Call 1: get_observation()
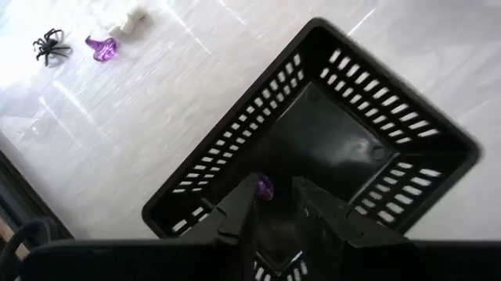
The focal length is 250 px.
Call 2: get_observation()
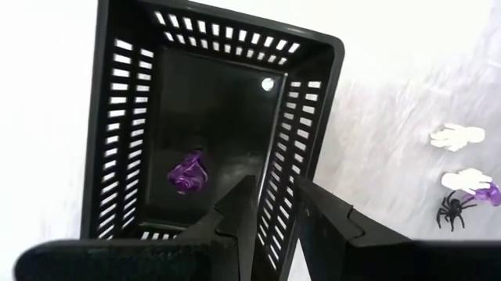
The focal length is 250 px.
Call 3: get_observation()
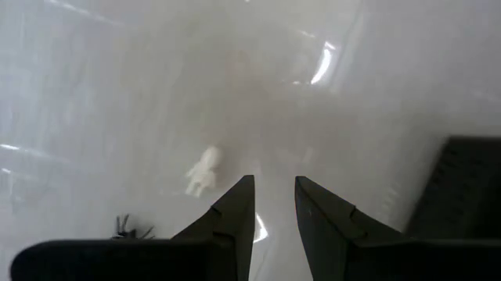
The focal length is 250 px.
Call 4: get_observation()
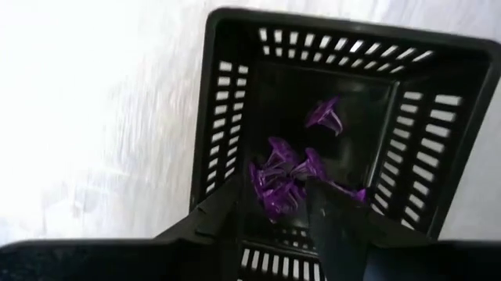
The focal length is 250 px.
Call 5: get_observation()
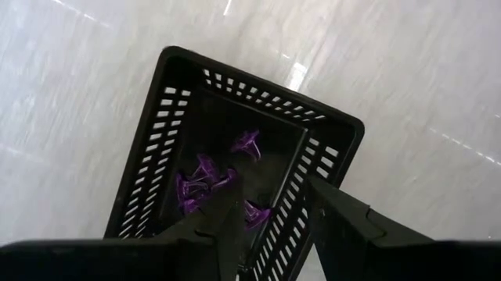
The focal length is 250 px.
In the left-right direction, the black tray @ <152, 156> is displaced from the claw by 3 inches to the left.
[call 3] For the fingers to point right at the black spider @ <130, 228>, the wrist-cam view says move down.
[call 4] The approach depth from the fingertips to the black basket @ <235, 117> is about 2 inches.
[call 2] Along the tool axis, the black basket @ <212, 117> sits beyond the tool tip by 3 inches.
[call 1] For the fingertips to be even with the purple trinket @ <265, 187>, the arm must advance 3 inches.
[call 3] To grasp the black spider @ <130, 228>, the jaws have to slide left.
